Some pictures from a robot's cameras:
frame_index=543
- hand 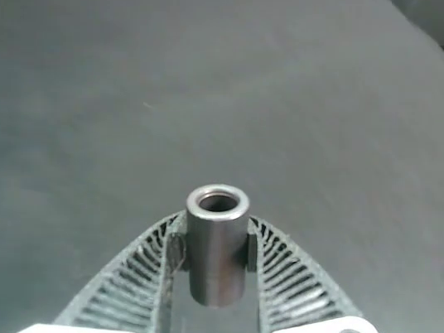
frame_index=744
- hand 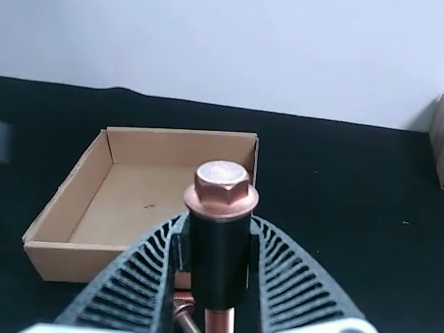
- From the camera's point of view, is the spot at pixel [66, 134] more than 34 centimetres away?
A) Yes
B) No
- A
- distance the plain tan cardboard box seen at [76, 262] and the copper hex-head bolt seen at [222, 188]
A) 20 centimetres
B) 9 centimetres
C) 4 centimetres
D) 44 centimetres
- A
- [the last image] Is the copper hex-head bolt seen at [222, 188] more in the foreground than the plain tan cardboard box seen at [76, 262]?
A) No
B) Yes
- B
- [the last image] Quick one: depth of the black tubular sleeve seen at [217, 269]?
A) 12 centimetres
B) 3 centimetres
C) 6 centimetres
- A
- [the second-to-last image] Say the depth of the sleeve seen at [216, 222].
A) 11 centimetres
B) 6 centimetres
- A
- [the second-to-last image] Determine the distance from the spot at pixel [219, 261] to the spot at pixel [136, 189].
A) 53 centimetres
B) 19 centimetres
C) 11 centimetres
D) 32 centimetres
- C
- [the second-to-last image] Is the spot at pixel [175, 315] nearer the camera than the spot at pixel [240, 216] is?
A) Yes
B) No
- B
